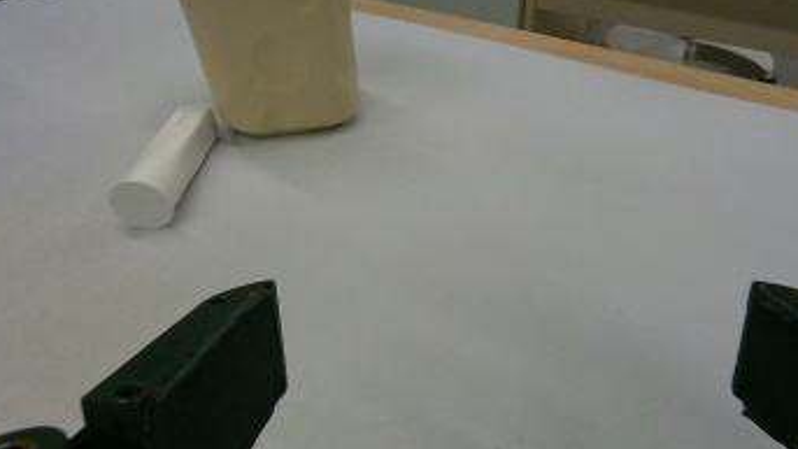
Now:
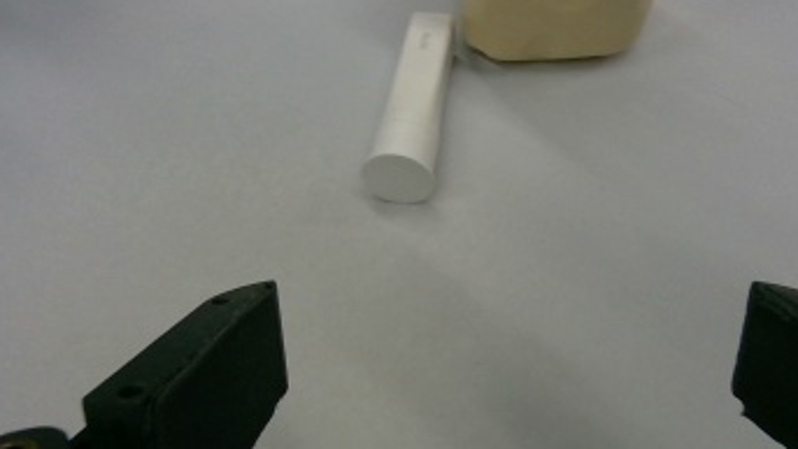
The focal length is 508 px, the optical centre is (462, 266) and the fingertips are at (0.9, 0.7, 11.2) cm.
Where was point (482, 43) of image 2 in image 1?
[233, 120]
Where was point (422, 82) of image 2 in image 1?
[172, 141]
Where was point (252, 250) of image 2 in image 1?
[6, 273]
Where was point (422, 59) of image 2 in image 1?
[176, 129]
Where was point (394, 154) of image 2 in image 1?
[131, 181]
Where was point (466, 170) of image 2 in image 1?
[211, 203]
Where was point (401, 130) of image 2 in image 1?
[144, 168]
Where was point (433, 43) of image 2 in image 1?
[189, 121]
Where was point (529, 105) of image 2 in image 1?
[274, 161]
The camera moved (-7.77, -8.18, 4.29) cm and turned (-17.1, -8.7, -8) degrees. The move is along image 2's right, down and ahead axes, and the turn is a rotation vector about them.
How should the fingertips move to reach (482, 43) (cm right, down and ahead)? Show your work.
In image 1: (233, 120)
Lens distortion: small
Without the rotation = (233, 120) rotated by (17.1, 8.7, 8) degrees = (329, -81)
Disparity in x = 329 - 482 = -153 px
Pixels from centre = 329 - 462 = -133 px
Depth = (focal length · move right - pixels from centre · move ahead) / disparity = (508 · (-7.77) - (-133) · 4.29) / (-153) = (-3947.16 - (-570.57)) / (-153) = -3376.59 / (-153) = 22.1 cm
Right of the camera = (x - centre x) · depth / focal length = (482 - 462) · 22.1 / 508 = 0.9 cm
Down from the camera = (y - centre y) · depth / focal length = (43 - 266) · 22.1 / 508 = -9.7 cm
Offset = (right, down, depth) - fingertips = (0.9, -9.7, 22.1) - (0.9, 0.7, 11.2) = (0.0, -10.4, 10.9) cm
Would the fingertips close on that exact spot? no
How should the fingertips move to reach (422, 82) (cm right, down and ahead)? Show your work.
In image 1: (172, 141)
Lens distortion: small
Without the rotation = (172, 141) rotated by (17.1, 8.7, 8) degrees = (267, -60)
Disparity in x = 267 - 422 = -155 px
Pixels from centre = 267 - 462 = -195 px
Depth = (focal length · move right - pixels from centre · move ahead) / disparity = (508 · (-7.77) - (-195) · 4.29) / (-155) = (-3947.16 - (-836.55)) / (-155) = -3110.61 / (-155) = 20.1 cm
Right of the camera = (x - centre x) · depth / focal length = (422 - 462) · 20.1 / 508 = -1.6 cm
Down from the camera = (y - centre y) · depth / focal length = (82 - 266) · 20.1 / 508 = -7.3 cm
Offset = (right, down, depth) - fingertips = (-1.6, -7.3, 20.1) - (0.9, 0.7, 11.2) = (-2.5, -8.0, 8.9) cm
Would the fingertips close on that exact spot? no
